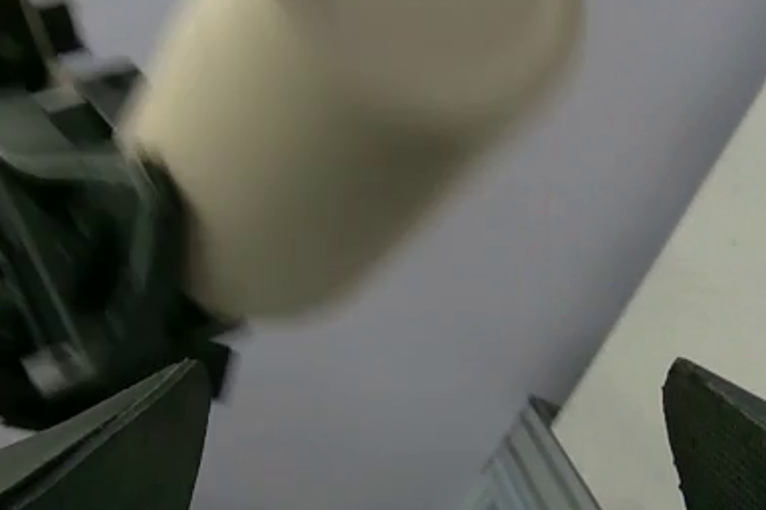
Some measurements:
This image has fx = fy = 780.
left or right from the fingertips to the beige cup @ [364, 44] = left
forward distance from the jaw tips along the tool axis to the beige cup @ [364, 44] = 2.4 centimetres
